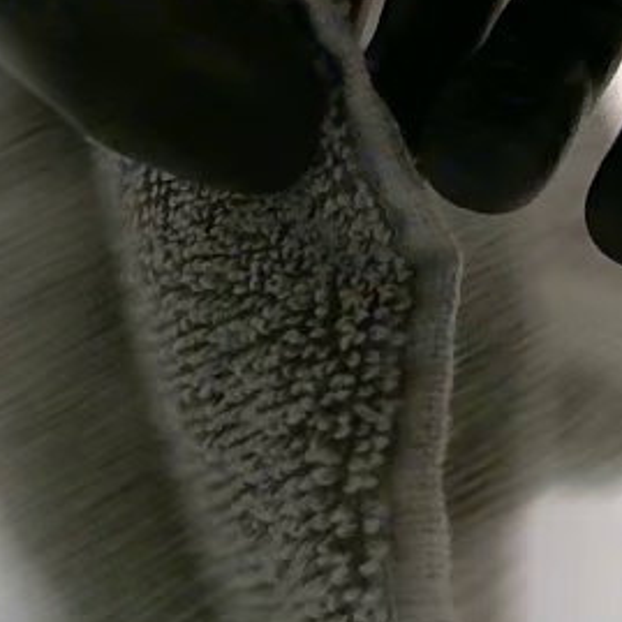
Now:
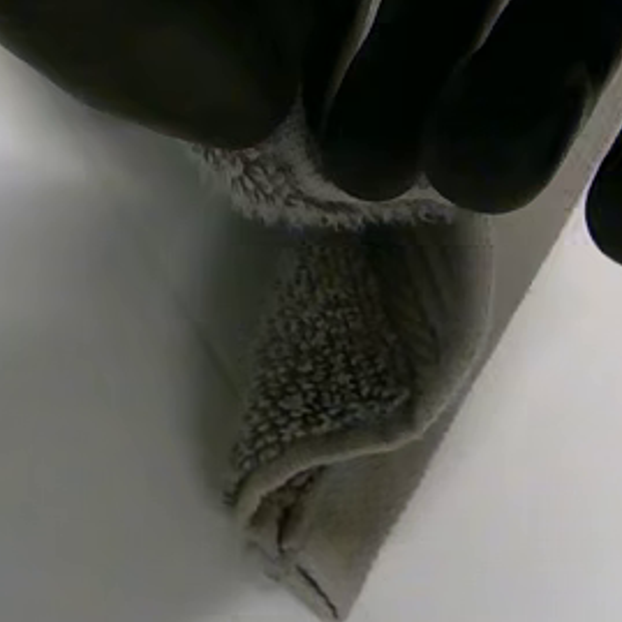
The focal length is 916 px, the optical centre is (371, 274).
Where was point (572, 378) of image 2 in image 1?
out of view
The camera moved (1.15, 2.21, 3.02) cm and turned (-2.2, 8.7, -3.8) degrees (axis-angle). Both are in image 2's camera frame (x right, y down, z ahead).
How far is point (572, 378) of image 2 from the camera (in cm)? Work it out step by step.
In image 1: out of view, so can't triangulate
Estimated depth ≈ 23.4 cm
